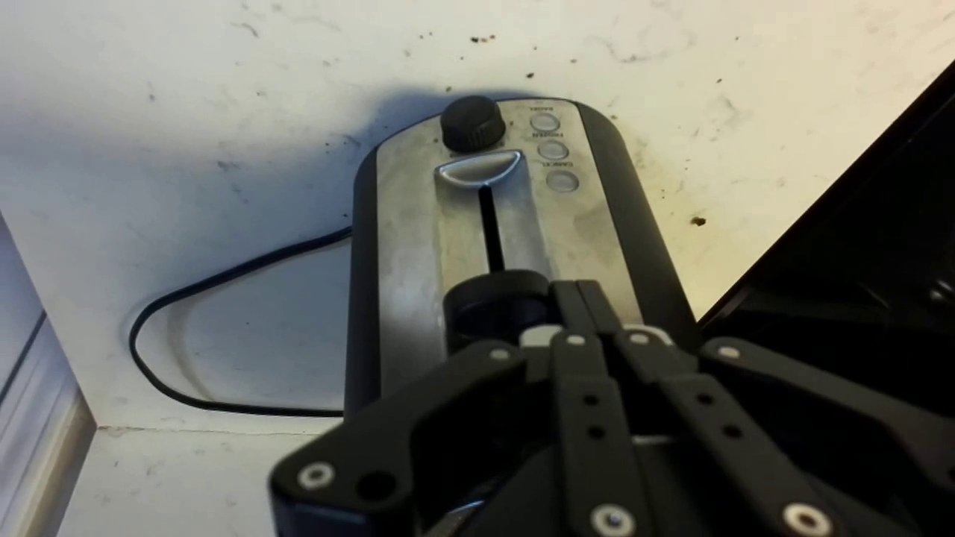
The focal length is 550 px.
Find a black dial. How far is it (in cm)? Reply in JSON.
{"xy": [474, 124], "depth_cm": 23.5}
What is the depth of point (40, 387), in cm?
49.6
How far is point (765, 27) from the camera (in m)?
0.266
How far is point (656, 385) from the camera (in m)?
0.105
